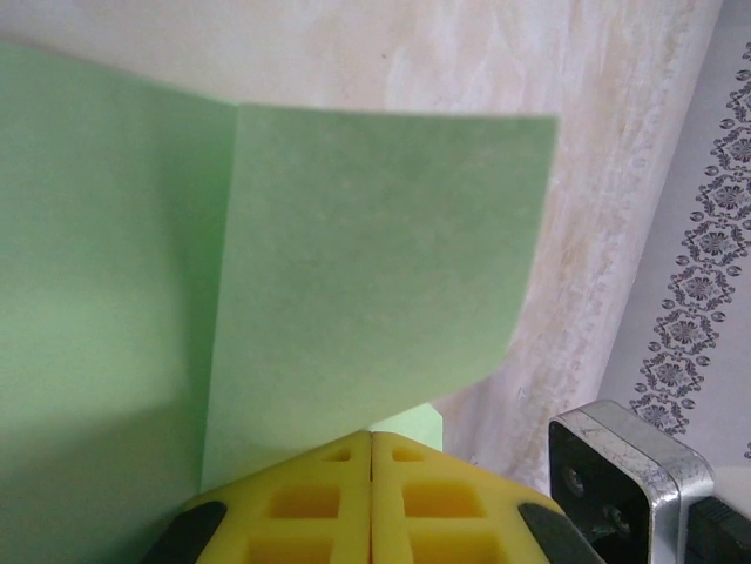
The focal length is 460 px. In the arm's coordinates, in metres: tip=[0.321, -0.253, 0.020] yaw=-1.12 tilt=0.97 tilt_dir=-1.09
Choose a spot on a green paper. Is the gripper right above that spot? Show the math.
Green paper: pixel (381, 235)
Where the gripper would land: (347, 442)
Error right in the image ~ -0.005 m, after correcting for the viewing angle (in raw pixels, the point is right of the landing spot)
Error up in the image ~ 0.049 m
Image right, in the arm's axes = (cos(yaw), sin(yaw)) = (cos(-1.12), sin(-1.12)) = (0.436, -0.900)
Image up, in the arm's axes = (-sin(yaw), cos(yaw)) = (0.900, 0.436)
Move = error right * image right + error up * image up = -0.005 * (0.436, -0.900) + 0.049 * (0.900, 0.436) = (0.042, 0.026) m
Target = tip + move = (0.321, -0.253) + (0.042, 0.026) = (0.363, -0.227) m
Length of the move = sqrt(0.042**2 + 0.026**2) = 0.049 m
Lined up (within 0.02 m)? 0.049 >= 0.02, so no
